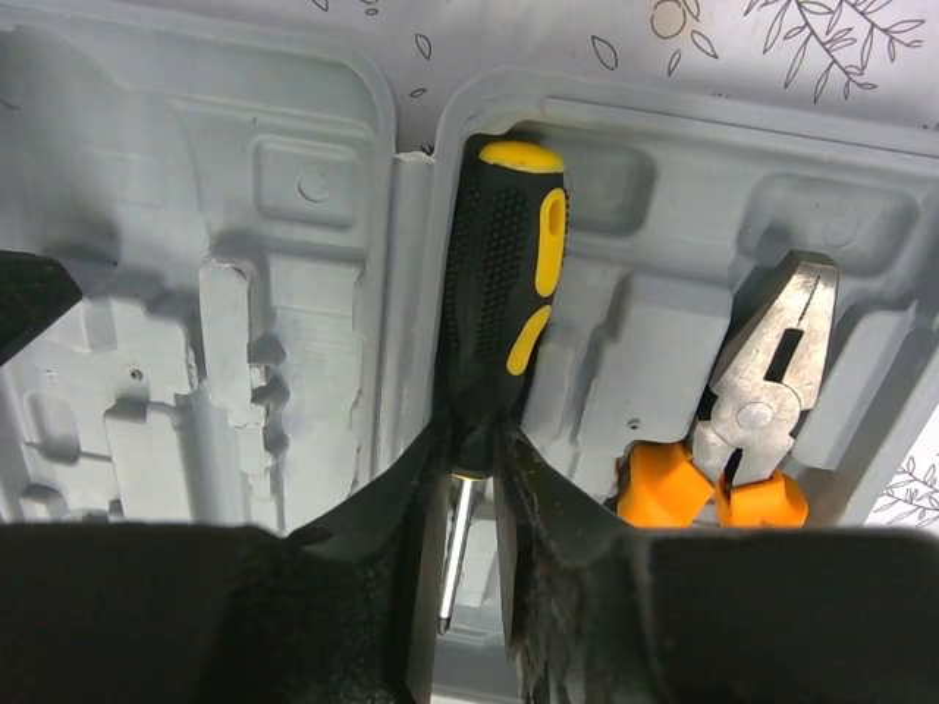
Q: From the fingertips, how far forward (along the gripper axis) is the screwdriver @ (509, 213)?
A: approx. 0.013 meters
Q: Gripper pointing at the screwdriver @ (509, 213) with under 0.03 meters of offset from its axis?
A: nope
